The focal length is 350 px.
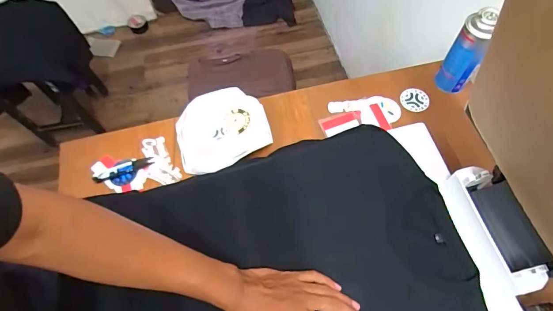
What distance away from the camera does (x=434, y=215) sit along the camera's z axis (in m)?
0.524

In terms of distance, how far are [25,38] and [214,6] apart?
1107 mm

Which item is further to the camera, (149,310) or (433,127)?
(433,127)

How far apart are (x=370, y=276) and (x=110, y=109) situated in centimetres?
169.3

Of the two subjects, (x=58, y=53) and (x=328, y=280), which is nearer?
(x=328, y=280)

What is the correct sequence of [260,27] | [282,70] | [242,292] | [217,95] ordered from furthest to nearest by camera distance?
[260,27], [282,70], [217,95], [242,292]

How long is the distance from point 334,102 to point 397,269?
15.50 inches

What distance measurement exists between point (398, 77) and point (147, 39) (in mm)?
1767

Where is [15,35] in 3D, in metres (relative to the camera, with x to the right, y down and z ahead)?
(-0.913, -0.419, 1.220)

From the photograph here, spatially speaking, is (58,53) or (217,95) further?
(58,53)

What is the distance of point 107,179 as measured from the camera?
70.0 cm

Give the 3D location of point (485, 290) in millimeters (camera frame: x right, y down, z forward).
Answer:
(284, 184, 474)

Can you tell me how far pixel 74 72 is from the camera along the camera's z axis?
51.41 inches

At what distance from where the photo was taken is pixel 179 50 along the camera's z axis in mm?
1938

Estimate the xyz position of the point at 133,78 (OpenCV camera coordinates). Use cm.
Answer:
(-74.9, -40.1, 182.8)

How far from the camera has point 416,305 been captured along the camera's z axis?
18.60 inches

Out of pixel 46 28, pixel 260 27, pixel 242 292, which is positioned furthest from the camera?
pixel 260 27

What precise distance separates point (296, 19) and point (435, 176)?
1754mm

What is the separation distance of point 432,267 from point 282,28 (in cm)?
177.4

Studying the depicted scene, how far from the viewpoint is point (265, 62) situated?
1.138 metres

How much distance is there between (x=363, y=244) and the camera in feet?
1.719

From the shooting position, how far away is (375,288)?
49.1cm

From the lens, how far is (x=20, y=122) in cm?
151.8
